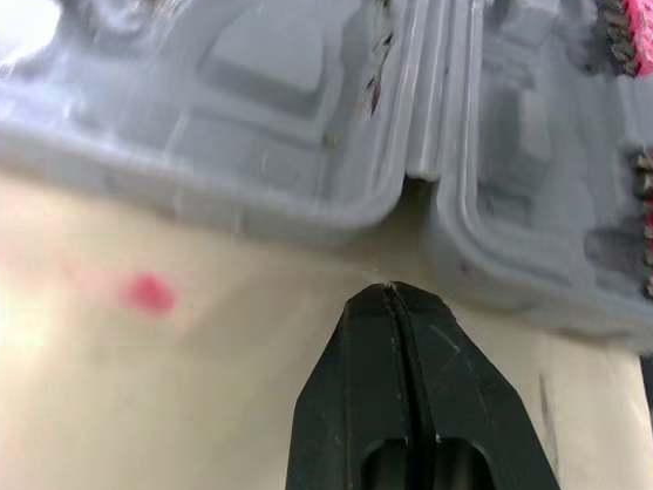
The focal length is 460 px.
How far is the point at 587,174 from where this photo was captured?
0.397ft

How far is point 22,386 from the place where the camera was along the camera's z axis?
8.2 cm

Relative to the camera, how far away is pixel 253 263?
100mm

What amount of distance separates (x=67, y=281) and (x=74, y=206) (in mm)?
16

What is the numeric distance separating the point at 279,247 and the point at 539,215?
0.215 feet

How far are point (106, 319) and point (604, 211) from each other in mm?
120

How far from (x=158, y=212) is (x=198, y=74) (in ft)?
0.109

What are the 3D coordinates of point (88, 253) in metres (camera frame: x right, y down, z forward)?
(-0.048, 0.002, 0.095)

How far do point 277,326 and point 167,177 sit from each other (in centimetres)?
3.7

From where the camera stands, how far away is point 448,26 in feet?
0.356

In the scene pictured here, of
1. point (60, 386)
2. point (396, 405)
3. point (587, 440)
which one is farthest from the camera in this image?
point (587, 440)

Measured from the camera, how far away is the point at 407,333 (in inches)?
2.83

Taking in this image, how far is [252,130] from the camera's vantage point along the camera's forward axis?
104 mm

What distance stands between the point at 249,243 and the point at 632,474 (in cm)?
10.5

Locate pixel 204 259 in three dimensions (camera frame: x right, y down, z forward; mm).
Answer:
(-25, 3, 98)

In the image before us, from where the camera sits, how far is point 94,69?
9.8 centimetres

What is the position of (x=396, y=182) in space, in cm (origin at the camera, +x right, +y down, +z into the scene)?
(1.4, -1.2, 9.0)

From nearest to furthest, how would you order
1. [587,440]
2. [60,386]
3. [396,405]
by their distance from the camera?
[396,405]
[60,386]
[587,440]

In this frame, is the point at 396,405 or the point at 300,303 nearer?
the point at 396,405

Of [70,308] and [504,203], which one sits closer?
[70,308]

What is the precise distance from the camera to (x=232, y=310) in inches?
3.78

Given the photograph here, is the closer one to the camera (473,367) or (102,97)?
(473,367)

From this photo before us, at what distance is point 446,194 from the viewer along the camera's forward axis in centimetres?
9.1
